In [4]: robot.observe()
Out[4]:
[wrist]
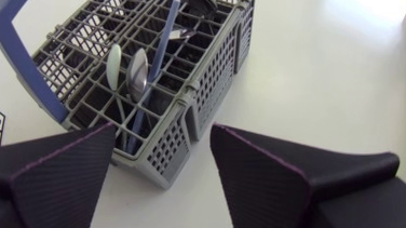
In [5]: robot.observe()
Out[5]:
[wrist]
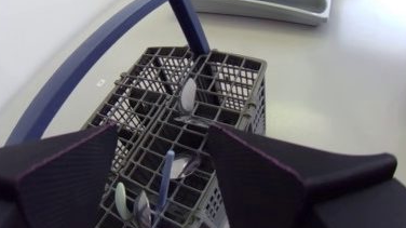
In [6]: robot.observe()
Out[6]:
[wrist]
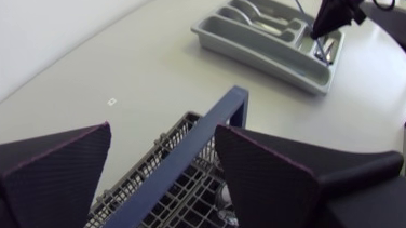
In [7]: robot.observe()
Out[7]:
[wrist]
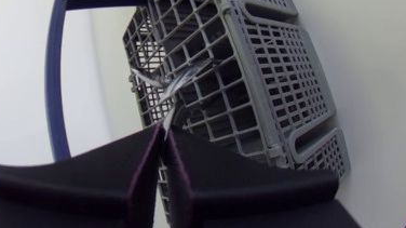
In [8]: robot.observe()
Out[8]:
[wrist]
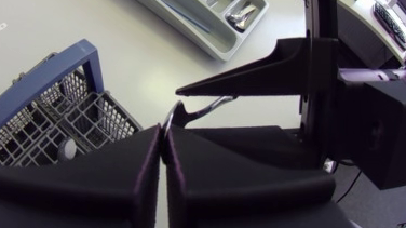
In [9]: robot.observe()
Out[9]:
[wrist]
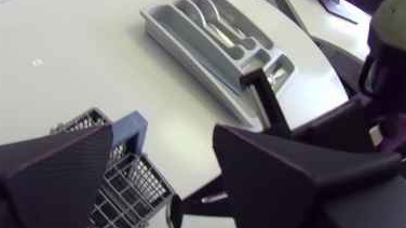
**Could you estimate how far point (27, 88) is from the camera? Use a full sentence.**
The distance between the camera and point (27, 88) comes out to 14.5 inches.

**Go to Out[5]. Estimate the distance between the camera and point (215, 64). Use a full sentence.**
Seen from the camera, point (215, 64) lies at a depth of 9.3 inches.

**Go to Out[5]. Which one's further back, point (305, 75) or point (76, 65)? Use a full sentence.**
For point (305, 75) versus point (76, 65), the deeper object is point (305, 75).

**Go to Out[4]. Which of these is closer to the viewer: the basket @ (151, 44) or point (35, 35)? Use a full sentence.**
Of the basket @ (151, 44) and point (35, 35), the camera is closer to the basket @ (151, 44).

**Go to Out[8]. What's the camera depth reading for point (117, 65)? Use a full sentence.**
The distance from the camera to point (117, 65) is 16.0 inches.

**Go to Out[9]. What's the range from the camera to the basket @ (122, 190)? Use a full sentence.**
In camera coordinates, the basket @ (122, 190) has a depth of 9.9 inches.

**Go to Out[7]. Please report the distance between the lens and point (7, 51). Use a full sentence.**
By my estimate, point (7, 51) is 21.6 inches from the camera.

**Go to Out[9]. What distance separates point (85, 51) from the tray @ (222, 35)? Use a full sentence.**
The estimated distance from the tray @ (222, 35) to point (85, 51) is 14.4 inches.

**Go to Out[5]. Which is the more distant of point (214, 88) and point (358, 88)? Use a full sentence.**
Comparing point (358, 88) and point (214, 88), the more distant object is point (358, 88).

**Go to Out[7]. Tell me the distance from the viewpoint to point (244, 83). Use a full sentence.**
From the lens, point (244, 83) is about 5.6 inches away.

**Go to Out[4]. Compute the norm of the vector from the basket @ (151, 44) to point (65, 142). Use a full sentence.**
Between the basket @ (151, 44) and point (65, 142), the distance is 5.0 inches.

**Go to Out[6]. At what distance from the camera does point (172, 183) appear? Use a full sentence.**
Relative to the camera, point (172, 183) sits at a depth of 6.5 inches.

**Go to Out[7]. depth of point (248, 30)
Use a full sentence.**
The distance from the camera to point (248, 30) is 6.0 inches.

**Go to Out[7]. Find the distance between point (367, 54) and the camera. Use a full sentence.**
Looking through the camera, point (367, 54) is about 6.9 inches away.

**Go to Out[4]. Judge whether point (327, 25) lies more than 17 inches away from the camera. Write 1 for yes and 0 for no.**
0

